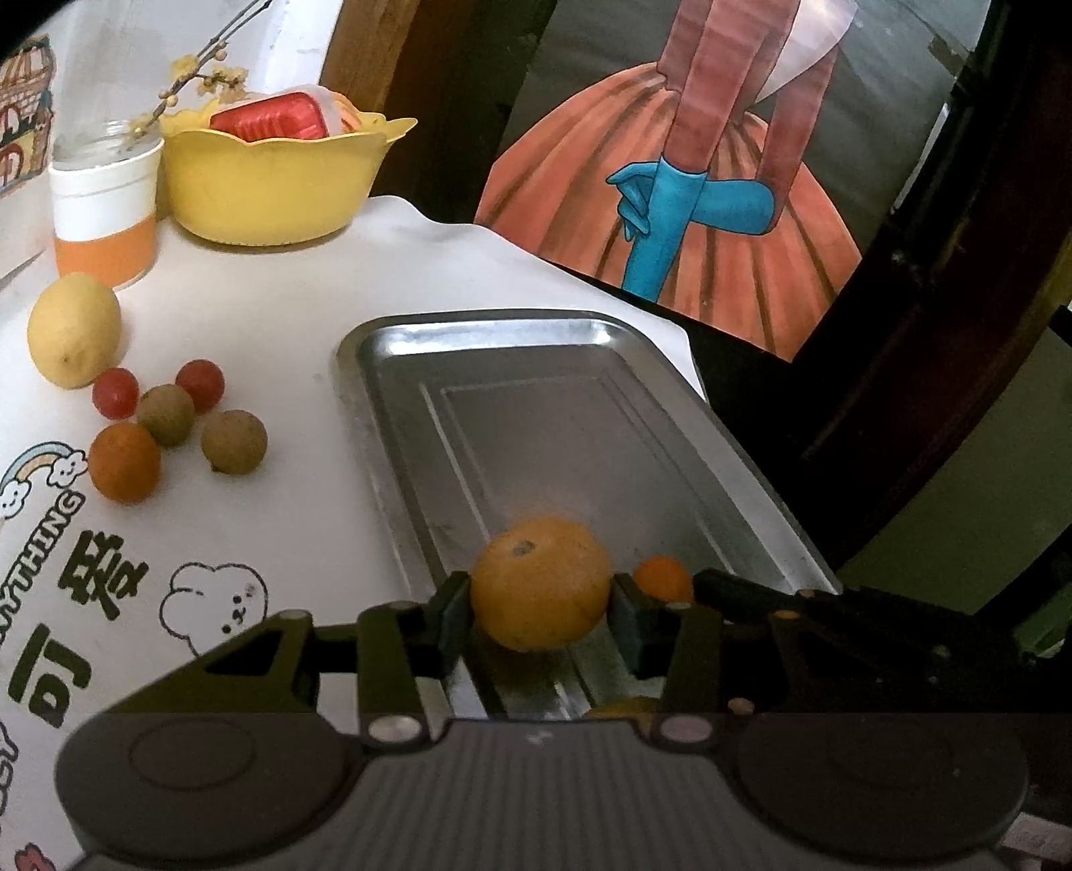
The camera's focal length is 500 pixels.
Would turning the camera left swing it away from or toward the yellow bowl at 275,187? Toward
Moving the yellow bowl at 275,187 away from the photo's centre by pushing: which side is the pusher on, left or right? Right
